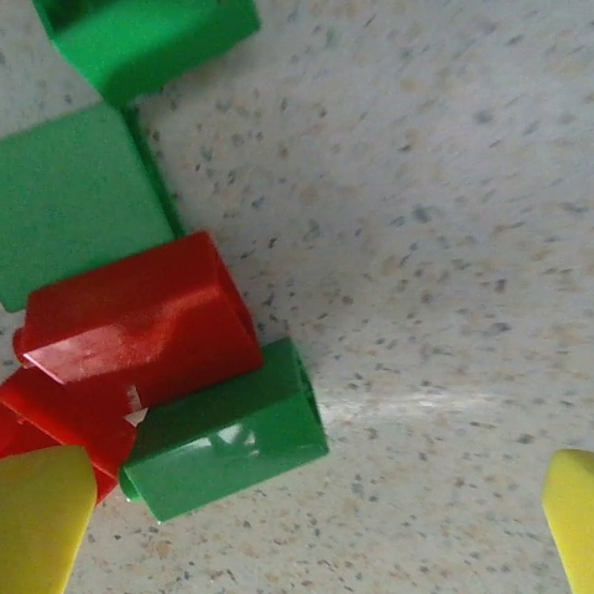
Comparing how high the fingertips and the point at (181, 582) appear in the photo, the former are higher.
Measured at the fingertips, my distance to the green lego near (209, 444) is 2 cm.
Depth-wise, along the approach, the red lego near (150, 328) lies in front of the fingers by 1 cm.
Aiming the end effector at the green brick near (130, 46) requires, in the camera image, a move up.
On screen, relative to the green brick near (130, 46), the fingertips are lower.
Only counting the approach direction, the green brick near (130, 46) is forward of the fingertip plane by 2 cm.
